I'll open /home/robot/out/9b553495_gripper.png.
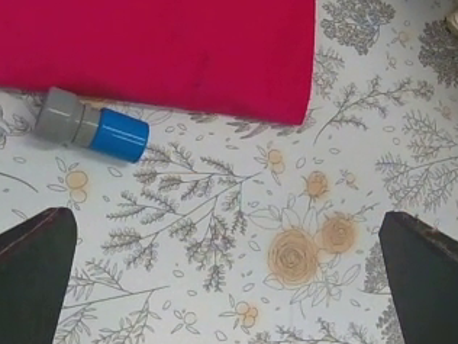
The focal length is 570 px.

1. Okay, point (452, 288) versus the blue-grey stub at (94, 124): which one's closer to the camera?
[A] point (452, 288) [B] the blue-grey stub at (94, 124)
A
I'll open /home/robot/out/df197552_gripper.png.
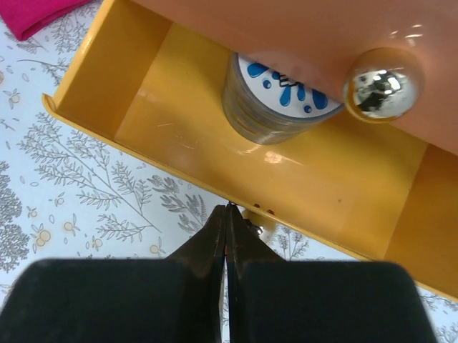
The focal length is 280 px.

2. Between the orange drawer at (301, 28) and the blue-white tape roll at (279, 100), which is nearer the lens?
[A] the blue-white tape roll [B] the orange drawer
B
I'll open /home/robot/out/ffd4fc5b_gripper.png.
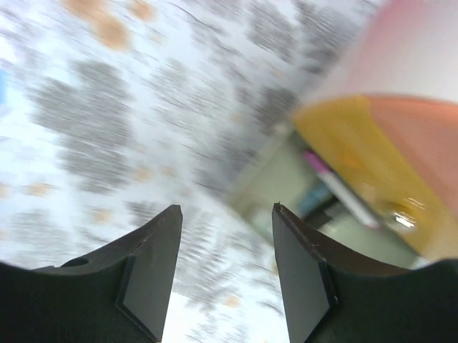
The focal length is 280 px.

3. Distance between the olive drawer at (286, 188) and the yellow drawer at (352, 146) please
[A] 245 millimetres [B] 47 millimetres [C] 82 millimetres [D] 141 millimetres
D
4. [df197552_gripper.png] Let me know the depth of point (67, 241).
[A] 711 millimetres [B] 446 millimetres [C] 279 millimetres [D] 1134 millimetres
C
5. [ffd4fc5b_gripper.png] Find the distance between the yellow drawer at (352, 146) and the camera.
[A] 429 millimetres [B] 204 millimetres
B
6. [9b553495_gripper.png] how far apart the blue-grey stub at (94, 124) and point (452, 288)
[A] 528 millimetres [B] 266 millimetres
B
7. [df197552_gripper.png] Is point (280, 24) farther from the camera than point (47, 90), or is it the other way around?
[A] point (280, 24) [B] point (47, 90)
B
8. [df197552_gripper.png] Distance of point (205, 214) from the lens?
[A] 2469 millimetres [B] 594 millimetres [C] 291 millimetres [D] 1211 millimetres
C
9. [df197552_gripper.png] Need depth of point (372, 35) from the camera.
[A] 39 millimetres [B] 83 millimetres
B
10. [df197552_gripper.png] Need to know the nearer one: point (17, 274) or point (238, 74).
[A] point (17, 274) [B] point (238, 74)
B
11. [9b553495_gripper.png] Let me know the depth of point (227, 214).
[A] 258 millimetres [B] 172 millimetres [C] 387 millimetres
C
